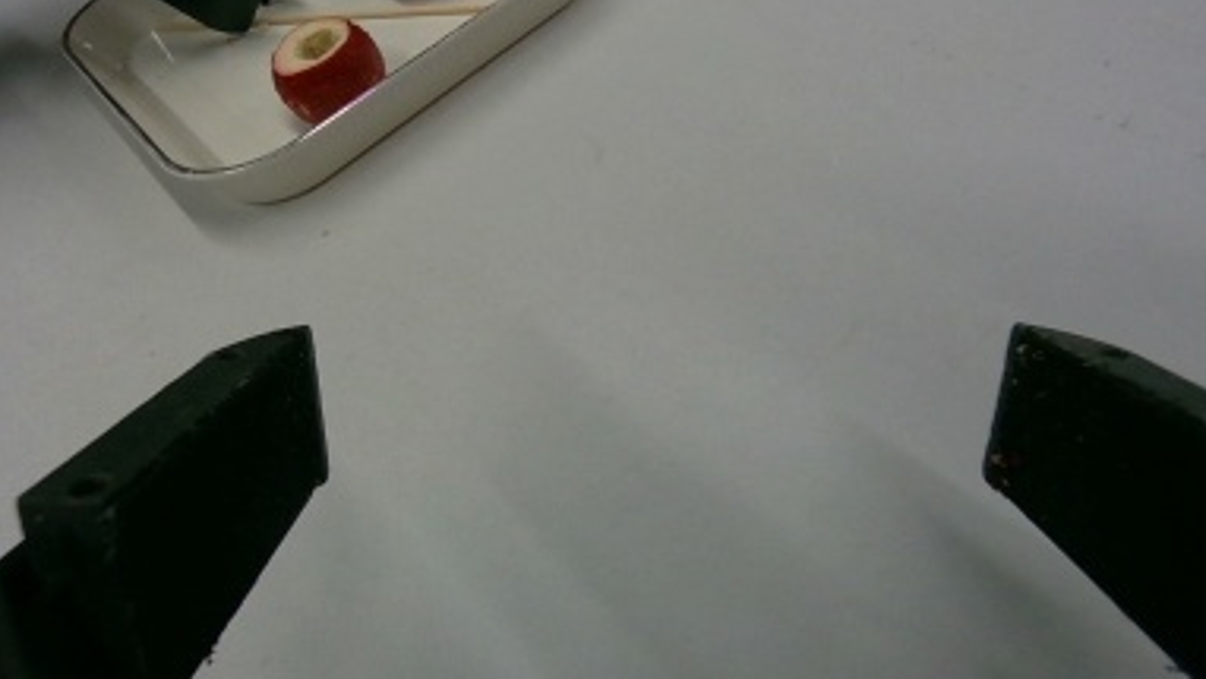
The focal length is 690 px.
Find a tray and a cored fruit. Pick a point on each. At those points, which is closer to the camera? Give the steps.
Tray: at (178, 83), depth ≈ 23.3 cm
Cored fruit: at (326, 64), depth ≈ 18.5 cm
Compare the depths: 18.5 < 23.3
Closer: cored fruit
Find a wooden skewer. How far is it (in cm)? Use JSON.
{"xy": [434, 7], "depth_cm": 22.7}
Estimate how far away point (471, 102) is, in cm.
19.9
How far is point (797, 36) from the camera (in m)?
0.188
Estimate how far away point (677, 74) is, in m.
0.188
